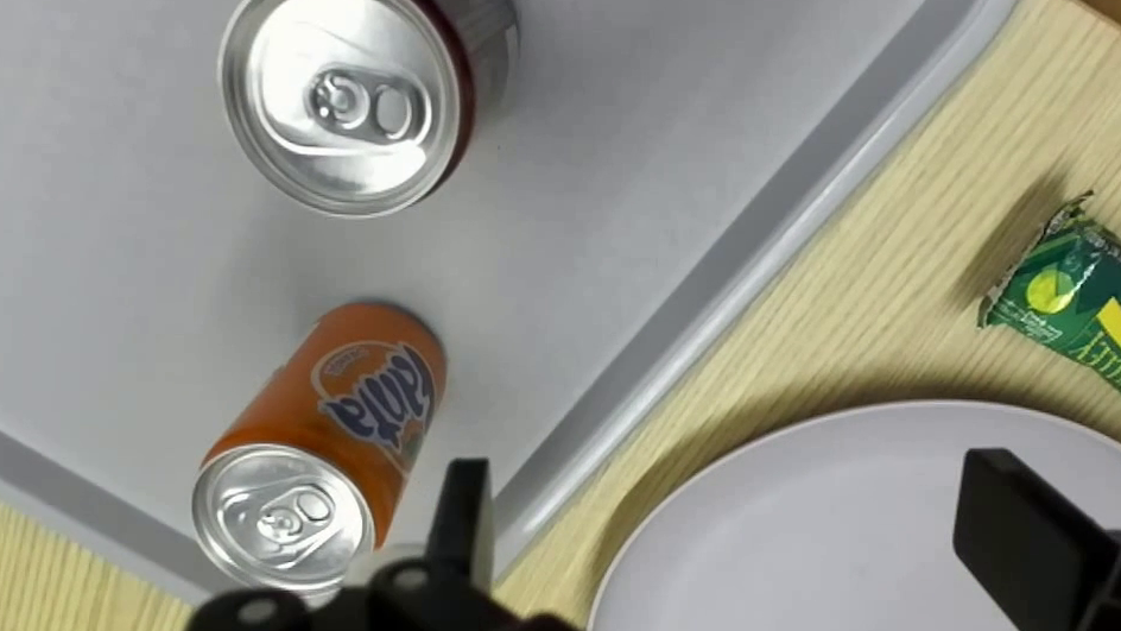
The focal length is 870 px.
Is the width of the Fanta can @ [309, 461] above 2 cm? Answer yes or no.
Yes.
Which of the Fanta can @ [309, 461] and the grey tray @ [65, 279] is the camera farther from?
grey tray
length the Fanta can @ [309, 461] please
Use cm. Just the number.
11.1
